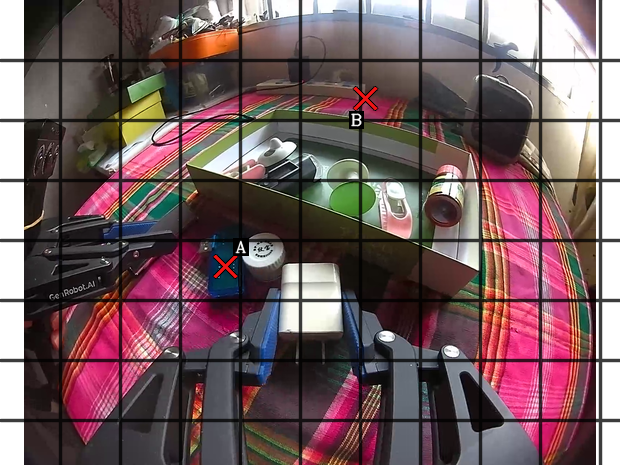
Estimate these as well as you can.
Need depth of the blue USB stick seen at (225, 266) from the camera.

5.2 in

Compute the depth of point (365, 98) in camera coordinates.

15.6 in

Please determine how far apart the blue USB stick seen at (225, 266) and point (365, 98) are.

18.0 in

